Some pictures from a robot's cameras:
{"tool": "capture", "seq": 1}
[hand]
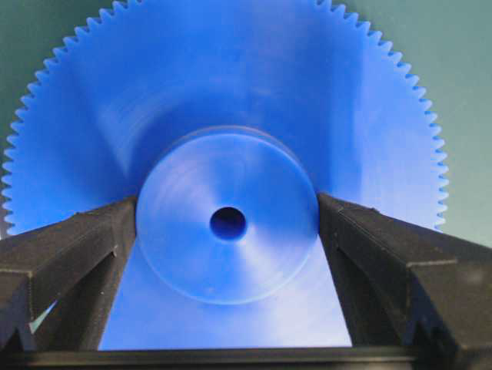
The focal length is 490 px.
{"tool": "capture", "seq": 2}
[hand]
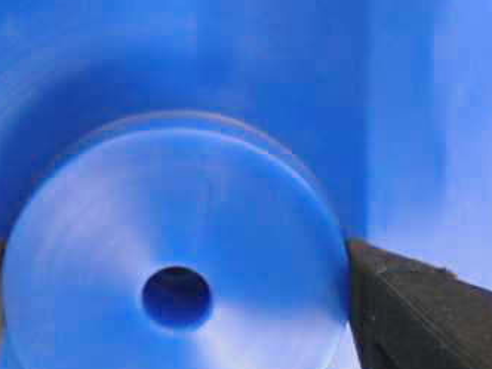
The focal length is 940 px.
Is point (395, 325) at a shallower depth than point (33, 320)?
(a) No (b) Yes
(b) Yes
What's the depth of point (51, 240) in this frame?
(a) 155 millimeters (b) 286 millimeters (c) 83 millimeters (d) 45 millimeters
(a) 155 millimeters
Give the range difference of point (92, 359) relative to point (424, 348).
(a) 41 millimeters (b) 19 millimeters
(a) 41 millimeters
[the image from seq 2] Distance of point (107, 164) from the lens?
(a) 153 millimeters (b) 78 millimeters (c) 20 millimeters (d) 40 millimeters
(a) 153 millimeters
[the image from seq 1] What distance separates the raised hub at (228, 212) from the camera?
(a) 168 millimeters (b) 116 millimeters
(a) 168 millimeters
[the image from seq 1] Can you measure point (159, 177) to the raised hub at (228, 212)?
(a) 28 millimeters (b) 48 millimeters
(a) 28 millimeters
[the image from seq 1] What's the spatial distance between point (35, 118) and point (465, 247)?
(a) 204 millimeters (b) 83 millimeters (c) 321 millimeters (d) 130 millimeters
(d) 130 millimeters
